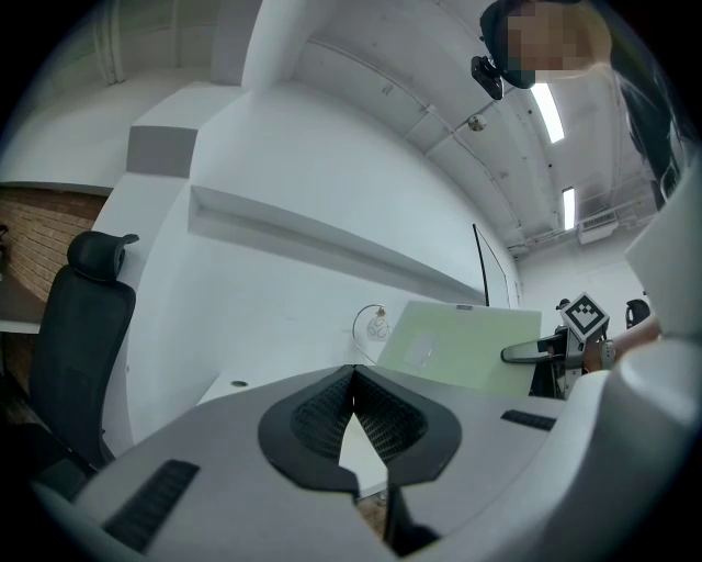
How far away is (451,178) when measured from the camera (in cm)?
194.5

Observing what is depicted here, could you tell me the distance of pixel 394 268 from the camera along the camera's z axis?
1134 mm

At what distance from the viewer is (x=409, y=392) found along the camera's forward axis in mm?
73

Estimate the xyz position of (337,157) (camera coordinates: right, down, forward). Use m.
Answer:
(-0.091, -0.797, 0.927)

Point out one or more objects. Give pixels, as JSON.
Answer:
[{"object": "folder", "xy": [473, 345]}]

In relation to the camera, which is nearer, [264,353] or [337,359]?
[264,353]

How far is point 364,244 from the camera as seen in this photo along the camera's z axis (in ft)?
2.978

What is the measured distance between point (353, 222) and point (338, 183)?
0.261 metres

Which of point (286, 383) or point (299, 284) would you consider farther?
point (299, 284)

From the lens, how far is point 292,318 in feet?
2.414

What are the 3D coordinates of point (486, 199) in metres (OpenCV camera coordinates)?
(2.206, -1.329, 2.102)

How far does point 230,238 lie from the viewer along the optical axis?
2.214 ft

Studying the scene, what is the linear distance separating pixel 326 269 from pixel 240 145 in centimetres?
82.6

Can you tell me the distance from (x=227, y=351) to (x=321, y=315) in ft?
1.505

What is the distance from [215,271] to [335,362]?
0.709m

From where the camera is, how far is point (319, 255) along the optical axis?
0.882m

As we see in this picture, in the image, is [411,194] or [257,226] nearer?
[257,226]

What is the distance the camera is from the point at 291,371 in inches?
26.40
